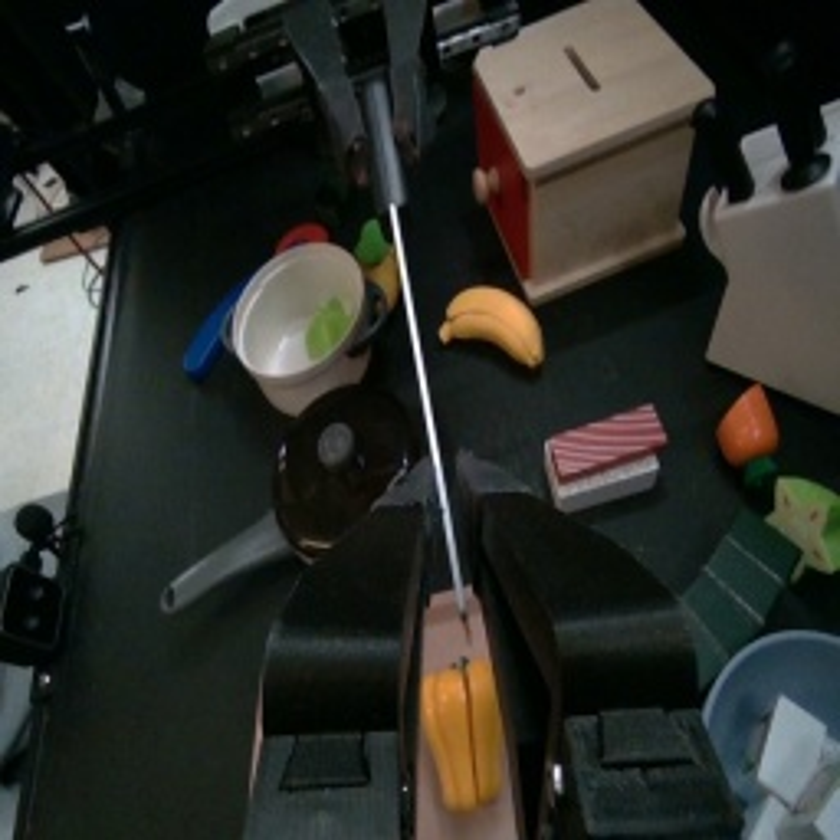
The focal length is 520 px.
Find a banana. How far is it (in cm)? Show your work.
Position in the image: (497, 319)
Edge pixels: (446, 308), (544, 338)
Apparent size = sqrt((544 - 446)^2 + (338 - 308)^2) = 102 px
True size: about 8.2 cm
Depth = focal length * true size / apparent size = 520 * 8.2 / 102 = 41.8 cm
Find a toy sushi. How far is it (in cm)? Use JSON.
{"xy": [602, 444], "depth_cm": 34.3}
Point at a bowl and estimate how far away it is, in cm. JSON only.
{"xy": [313, 323], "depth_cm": 44.8}
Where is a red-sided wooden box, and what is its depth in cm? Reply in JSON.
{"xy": [595, 149], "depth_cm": 36.5}
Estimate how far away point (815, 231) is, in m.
0.289
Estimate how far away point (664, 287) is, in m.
0.434
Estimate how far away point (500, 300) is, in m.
0.415
